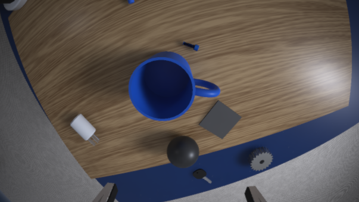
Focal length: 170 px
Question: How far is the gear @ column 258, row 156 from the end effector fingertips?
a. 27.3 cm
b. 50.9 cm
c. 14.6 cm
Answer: a

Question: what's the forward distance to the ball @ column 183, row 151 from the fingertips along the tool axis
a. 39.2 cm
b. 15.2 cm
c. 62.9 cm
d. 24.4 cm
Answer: b

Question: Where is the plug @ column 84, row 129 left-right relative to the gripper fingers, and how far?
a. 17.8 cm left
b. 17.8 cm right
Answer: a

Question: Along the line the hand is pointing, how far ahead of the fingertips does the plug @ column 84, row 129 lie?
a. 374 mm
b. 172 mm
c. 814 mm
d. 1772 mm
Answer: b

